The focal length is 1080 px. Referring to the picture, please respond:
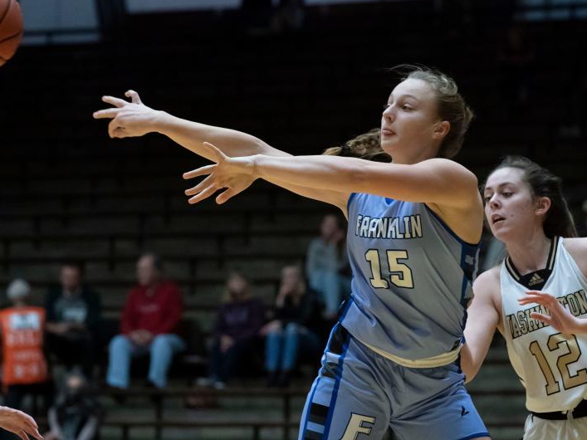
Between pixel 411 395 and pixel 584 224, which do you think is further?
pixel 584 224

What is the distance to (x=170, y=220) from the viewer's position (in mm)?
12677

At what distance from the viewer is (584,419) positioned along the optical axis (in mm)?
3873

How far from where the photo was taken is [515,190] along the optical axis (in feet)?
13.4

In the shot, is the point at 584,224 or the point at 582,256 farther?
the point at 584,224

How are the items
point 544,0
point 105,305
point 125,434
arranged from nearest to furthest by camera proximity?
point 125,434 → point 105,305 → point 544,0

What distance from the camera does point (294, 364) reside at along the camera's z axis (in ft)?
30.9

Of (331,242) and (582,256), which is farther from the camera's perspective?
(331,242)

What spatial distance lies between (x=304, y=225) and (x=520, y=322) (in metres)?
8.24

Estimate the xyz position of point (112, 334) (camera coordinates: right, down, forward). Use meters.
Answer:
(-1.72, 1.09, 10.27)

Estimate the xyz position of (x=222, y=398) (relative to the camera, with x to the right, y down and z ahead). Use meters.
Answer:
(-0.66, 1.65, 10.05)

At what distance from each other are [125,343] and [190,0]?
27.7ft

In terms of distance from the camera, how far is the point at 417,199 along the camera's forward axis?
340 cm

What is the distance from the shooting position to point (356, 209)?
12.3ft

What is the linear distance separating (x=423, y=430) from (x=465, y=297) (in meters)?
0.47

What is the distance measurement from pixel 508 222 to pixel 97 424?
574 centimetres

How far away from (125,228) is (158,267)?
238 cm

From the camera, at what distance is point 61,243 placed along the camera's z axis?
498 inches

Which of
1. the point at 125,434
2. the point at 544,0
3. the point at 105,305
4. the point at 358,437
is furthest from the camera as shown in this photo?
the point at 544,0

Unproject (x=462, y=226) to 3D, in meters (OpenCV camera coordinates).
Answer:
(0.57, 0.02, 3.63)

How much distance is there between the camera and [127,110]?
366 cm

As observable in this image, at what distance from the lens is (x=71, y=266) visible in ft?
33.7

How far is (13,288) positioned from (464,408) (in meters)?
7.11
